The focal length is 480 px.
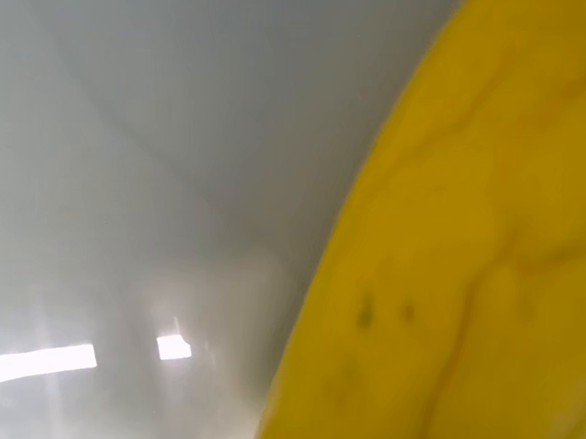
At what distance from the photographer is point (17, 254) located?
0.082 metres

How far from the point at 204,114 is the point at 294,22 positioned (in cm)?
1.9

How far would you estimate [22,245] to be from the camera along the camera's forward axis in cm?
8.1

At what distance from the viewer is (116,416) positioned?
0.094 meters

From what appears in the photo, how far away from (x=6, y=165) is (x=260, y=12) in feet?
0.148

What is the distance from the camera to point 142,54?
0.246 feet

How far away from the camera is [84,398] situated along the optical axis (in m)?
0.092

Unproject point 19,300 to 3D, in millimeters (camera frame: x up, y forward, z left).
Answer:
(-13, 84, 47)

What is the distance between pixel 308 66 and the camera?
0.079m

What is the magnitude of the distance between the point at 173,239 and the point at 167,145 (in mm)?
15

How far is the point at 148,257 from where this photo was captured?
0.085 meters

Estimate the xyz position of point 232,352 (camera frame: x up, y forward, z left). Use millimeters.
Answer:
(-24, 94, 12)

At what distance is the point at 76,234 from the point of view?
0.269ft
